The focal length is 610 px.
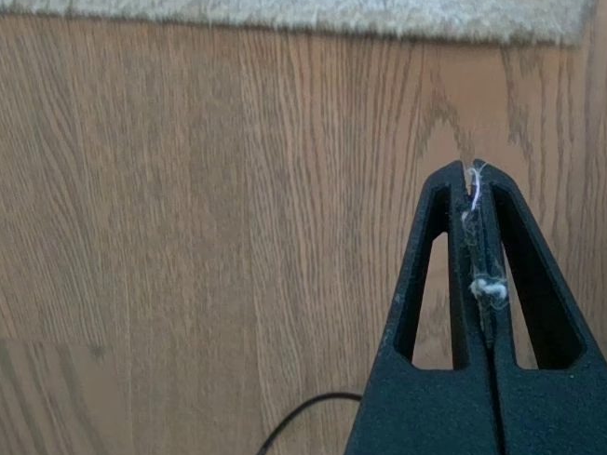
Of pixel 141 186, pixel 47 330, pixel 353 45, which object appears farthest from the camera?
pixel 47 330

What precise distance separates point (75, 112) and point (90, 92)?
0.020 meters

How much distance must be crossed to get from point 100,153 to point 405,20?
25.2 centimetres

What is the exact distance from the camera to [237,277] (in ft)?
1.667

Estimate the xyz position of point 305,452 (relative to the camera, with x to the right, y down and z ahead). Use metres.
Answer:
(0.005, 0.210, 0.576)

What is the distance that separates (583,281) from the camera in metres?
0.448

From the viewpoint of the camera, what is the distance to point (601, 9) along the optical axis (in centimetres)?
36.5

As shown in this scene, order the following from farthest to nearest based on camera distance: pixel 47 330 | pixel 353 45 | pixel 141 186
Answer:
pixel 47 330 > pixel 141 186 > pixel 353 45

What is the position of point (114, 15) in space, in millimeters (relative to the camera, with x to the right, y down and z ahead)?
(-123, -142, 431)

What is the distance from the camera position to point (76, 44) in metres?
0.452

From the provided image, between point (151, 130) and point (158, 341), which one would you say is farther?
point (158, 341)

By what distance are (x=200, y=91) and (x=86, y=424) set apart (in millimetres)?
351

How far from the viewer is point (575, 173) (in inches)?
16.29

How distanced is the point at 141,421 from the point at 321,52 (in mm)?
385

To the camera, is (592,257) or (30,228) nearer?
(592,257)

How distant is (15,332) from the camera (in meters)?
0.581

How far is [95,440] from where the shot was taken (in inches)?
24.41

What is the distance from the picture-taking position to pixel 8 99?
1.585 feet

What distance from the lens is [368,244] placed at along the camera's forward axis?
18.56 inches

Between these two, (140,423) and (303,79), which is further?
(140,423)

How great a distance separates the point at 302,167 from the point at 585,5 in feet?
0.738

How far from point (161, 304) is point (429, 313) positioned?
22.3 cm

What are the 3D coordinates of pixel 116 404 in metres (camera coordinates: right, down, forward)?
(-0.166, 0.162, 0.595)
